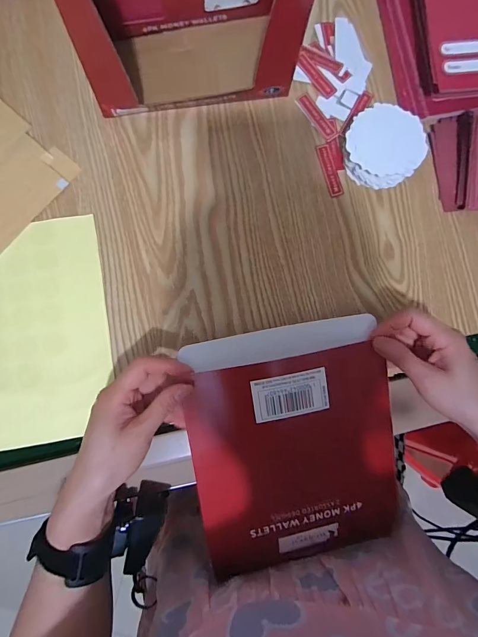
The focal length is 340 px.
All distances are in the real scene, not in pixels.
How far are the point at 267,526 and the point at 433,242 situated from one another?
32.8 cm

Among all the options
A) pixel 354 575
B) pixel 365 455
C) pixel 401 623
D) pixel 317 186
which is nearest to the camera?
pixel 401 623

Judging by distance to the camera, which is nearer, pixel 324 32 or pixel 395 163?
pixel 395 163

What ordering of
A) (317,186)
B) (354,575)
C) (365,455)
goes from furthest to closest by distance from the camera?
(317,186)
(365,455)
(354,575)

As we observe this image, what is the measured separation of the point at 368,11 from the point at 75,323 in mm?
463

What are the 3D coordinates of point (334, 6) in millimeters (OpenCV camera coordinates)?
(106, -345, 377)

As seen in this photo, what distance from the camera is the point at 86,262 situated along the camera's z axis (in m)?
0.34

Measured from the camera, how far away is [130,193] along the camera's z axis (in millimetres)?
352

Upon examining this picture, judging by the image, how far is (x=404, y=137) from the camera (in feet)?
1.11

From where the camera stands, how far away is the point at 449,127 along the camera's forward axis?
36.3 centimetres

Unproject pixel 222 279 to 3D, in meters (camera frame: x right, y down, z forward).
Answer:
(-0.017, -0.040, 0.349)

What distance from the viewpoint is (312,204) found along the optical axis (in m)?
0.36

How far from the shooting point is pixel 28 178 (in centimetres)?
34.3

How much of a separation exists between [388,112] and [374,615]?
42.7cm

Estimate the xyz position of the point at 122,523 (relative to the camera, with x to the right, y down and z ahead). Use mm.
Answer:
(-101, 178, 297)

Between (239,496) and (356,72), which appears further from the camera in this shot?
(356,72)

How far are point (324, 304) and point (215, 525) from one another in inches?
9.09

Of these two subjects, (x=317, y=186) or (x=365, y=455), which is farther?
(x=317, y=186)

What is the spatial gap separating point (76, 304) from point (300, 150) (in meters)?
0.28

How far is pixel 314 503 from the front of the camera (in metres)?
0.32

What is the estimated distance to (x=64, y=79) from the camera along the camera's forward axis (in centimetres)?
35.7

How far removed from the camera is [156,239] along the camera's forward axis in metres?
0.35

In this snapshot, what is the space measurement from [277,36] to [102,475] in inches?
14.85
